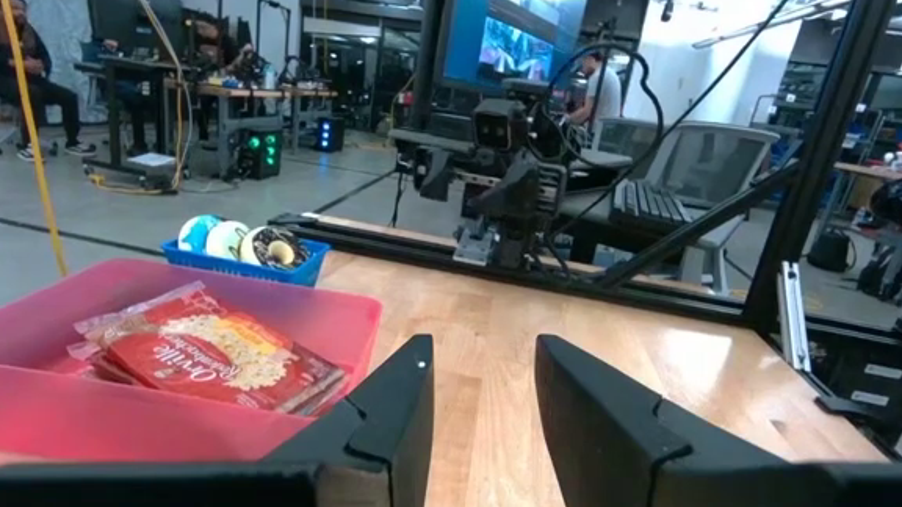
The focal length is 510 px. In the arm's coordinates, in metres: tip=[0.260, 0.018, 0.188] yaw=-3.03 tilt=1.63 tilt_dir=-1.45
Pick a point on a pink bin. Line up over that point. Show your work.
Pink bin: pixel (27, 409)
Going straight down, the gripper lands: below the picture
Offset right in the picture ≈ -0.233 m
Offset up in the picture ≈ 0.159 m
Picture right, in the arm's axes = (cos(yaw), sin(yaw)) = (cos(-3.03), sin(-3.03)) = (-0.994, -0.111)
Picture up, in the arm's axes = (-sin(yaw), cos(yaw)) = (0.111, -0.994)
Move = offset right × picture right + offset up × picture up = -0.233 × (-0.994, -0.111) + 0.159 × (0.111, -0.994) = (0.249, -0.132) m
New position = tip + move = (0.260, 0.018) + (0.249, -0.132) = (0.509, -0.114) m
Length of the move = √(0.249² + (-0.132)²) = 0.282 m
Lined up before the move (within 0.02 m)? 0.282 ≥ 0.02, so no
